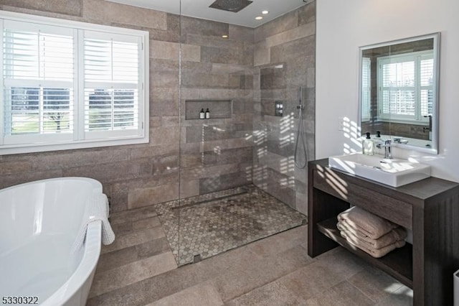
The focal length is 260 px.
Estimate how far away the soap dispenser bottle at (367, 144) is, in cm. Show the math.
Endpoints: (368, 131), (368, 155)
True span: about 20.8 cm
Span in the image = 155 - 131 = 24 px
Depth = focal length * true span / span in the image = 260 * 20.8 / 24 = 225.3 cm
